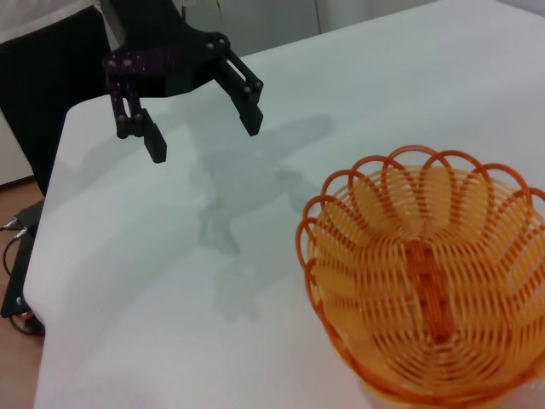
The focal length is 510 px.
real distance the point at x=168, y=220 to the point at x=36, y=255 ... 10.7 centimetres
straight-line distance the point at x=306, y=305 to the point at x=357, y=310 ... 4.5 centimetres
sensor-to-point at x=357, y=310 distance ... 28.7 centimetres
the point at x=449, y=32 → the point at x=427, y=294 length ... 47.1 centimetres
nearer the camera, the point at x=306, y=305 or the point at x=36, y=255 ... the point at x=306, y=305
